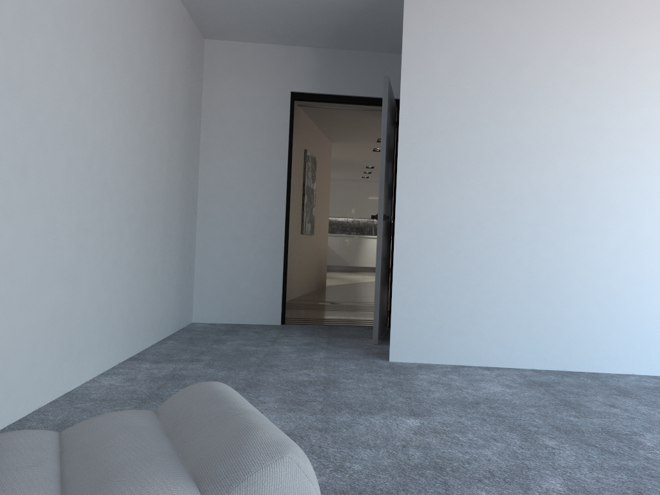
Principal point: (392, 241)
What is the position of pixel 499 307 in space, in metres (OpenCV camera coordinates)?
(0.69, 0.42, 3.63)

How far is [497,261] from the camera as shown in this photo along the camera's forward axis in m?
3.63

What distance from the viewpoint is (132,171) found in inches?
133

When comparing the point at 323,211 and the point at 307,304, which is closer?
the point at 307,304

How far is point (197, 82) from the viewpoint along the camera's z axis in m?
4.81

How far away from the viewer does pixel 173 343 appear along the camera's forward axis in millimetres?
3978

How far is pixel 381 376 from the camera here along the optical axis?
10.6 ft

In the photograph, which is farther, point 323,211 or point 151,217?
point 323,211

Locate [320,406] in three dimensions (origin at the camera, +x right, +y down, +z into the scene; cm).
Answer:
(-33, 75, 259)

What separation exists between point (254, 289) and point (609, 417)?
3314 mm

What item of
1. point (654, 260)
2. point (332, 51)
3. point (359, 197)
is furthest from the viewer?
point (359, 197)

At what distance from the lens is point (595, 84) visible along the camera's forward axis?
361 centimetres

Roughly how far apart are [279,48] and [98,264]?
287 centimetres

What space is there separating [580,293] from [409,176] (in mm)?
1318

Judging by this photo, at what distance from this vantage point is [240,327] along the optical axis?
4.81 meters

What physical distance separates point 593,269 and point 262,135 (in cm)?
305

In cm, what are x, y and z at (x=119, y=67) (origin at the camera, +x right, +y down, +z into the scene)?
(-149, -96, 310)

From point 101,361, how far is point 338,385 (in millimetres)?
1276

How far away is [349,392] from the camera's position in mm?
2862

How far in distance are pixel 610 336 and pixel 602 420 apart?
3.74 feet

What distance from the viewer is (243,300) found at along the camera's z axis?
503 centimetres

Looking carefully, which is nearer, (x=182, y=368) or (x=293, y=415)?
(x=293, y=415)

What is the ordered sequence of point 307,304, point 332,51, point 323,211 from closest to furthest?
point 332,51 → point 307,304 → point 323,211
